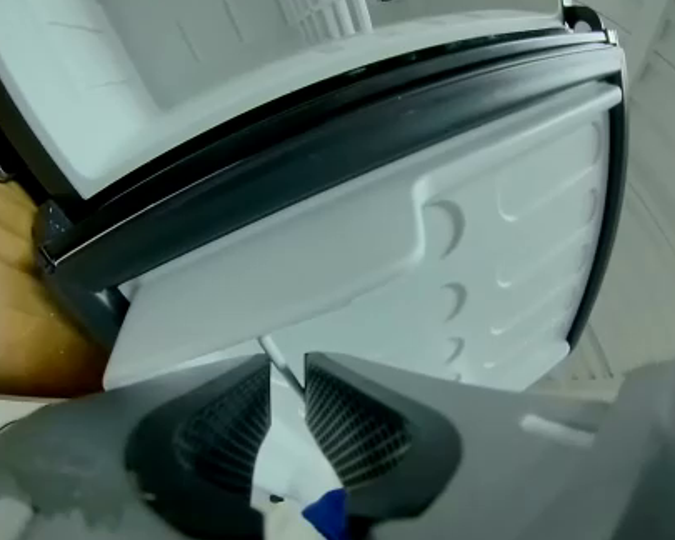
i need the depth for pixel [72, 309]
1) 4cm
2) 9cm
3) 2cm

2

Give the depth of pixel [130, 317] relative to the camera.
1) 4cm
2) 9cm
3) 13cm
4) 6cm

2

Camera distance of pixel [117, 290]?
1) 5cm
2) 19cm
3) 10cm
4) 38cm

3

Next, the distance between pixel [350, 235] and pixel [117, 290].
1) 7cm
2) 12cm
3) 20cm

2

Tell me the distance from the camera to pixel [472, 110].
1) 10cm
2) 14cm

1

Please tell me the depth of pixel [415, 192] as seen from the camera.
1) 16cm
2) 10cm
3) 27cm
4) 45cm

2

what depth is pixel [285, 120] at
1) 5cm
2) 2cm
3) 1cm
4) 9cm

4

need distance pixel [472, 110] to pixel [130, 317]
1) 18cm
2) 30cm

1

